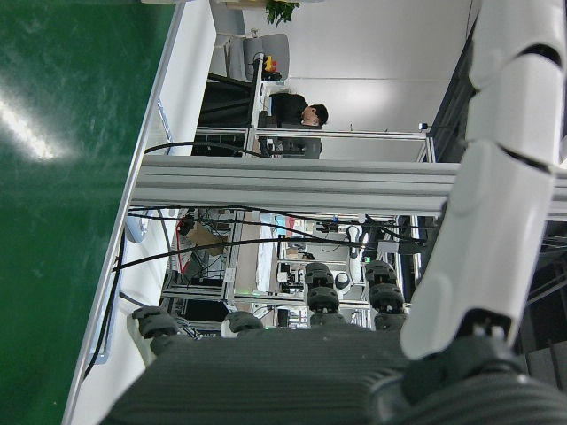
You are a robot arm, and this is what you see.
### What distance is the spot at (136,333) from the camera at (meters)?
0.196

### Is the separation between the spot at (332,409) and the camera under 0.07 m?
no

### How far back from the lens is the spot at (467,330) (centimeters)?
9.3

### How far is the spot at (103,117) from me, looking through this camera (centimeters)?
29.5

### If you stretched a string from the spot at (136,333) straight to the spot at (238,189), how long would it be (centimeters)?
31.9

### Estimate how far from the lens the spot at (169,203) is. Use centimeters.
50.8

